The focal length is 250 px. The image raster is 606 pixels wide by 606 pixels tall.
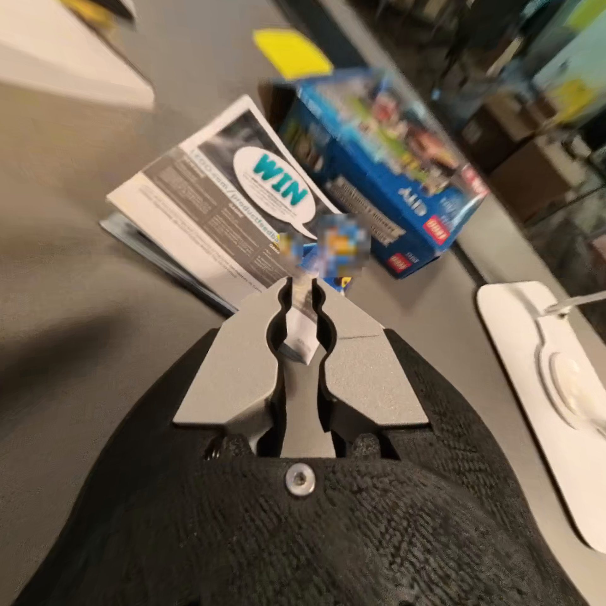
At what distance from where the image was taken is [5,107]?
137 mm

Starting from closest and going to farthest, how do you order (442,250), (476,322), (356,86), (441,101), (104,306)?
(104,306)
(442,250)
(356,86)
(476,322)
(441,101)

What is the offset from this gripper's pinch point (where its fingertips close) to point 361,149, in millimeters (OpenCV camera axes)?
(43, -97, 30)

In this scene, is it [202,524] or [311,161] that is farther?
[311,161]

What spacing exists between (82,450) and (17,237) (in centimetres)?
10.1

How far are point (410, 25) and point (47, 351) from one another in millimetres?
4487

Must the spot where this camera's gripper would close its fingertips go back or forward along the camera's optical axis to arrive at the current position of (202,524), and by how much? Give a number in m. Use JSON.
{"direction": "back", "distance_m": 0.109}

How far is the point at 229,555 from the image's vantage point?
0.041 meters

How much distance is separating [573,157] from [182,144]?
11.985ft

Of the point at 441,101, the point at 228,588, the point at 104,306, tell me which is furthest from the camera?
the point at 441,101

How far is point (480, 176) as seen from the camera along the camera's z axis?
2181 millimetres

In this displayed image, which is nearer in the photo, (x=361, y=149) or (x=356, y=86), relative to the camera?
(x=361, y=149)

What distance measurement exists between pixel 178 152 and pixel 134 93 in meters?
0.057

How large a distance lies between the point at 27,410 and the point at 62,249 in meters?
0.073

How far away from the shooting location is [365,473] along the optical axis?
51mm

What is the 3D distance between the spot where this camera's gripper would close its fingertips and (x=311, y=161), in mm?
105

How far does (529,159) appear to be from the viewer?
1950mm

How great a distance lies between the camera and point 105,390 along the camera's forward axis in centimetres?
11.1

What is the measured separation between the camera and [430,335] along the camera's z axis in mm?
209

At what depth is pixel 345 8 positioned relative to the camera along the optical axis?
395 mm

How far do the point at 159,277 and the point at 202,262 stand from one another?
2.5 cm

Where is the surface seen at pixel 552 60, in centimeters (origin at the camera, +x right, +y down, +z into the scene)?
(442.8, -431.6, 451.8)

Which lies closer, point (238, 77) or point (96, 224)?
point (96, 224)

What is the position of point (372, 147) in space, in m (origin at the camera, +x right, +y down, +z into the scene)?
(0.052, -0.116, 0.190)

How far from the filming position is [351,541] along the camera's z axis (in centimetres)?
4.2

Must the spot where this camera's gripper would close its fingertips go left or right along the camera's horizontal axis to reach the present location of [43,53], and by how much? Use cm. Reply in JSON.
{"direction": "left", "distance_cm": 6.2}

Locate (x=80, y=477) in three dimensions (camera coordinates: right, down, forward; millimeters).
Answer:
(-87, 68, 99)
